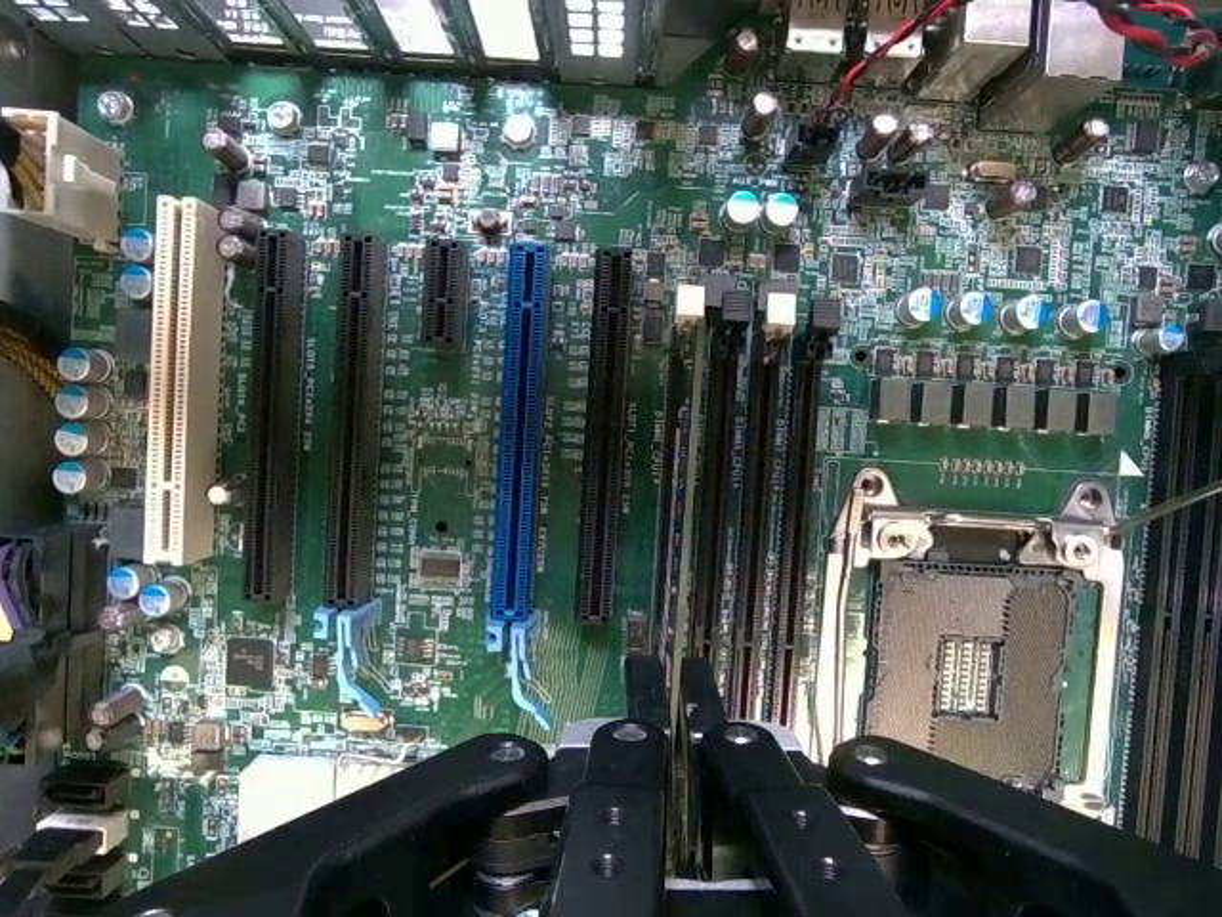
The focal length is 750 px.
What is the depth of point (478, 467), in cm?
18.9
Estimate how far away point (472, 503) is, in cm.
19.0
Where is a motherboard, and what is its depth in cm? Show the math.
Location: (510, 386)
Opposite edges: (58, 473), (1150, 466)
Span in pixels = √((1150 − 58)² + (473 − 466)²) = 1092 px
Physical span ≈ 27.1 cm
Distance = focal length × physical span / span in pixels = 750 × 27.1 / 1092 = 18.6 cm
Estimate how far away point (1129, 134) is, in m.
0.186
